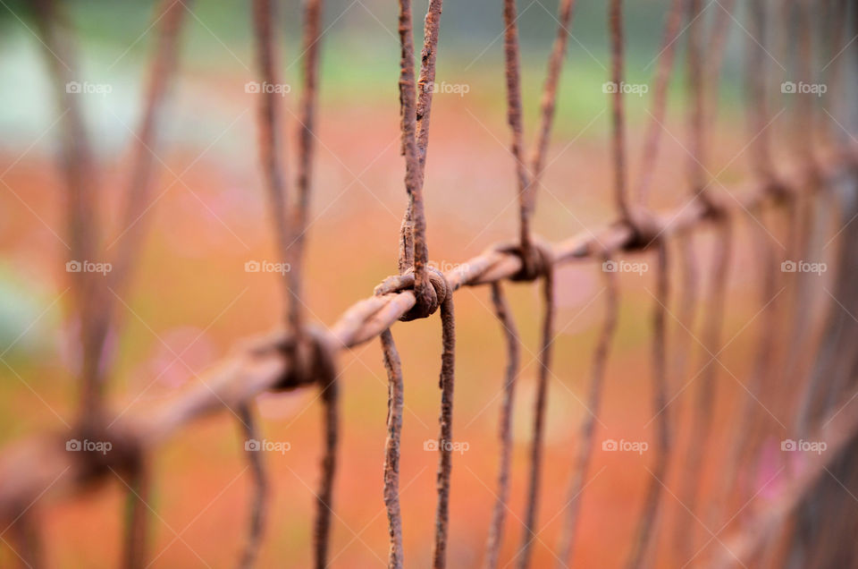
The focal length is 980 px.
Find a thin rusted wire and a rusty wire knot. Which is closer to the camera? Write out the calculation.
Thin rusted wire: pixel (707, 379), depth ≈ 43.2 cm
Rusty wire knot: pixel (105, 449), depth ≈ 16.3 cm
Compare the depths: 16.3 < 43.2
Closer: rusty wire knot
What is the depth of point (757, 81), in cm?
43.9
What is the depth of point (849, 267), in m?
0.55
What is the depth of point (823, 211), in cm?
57.1
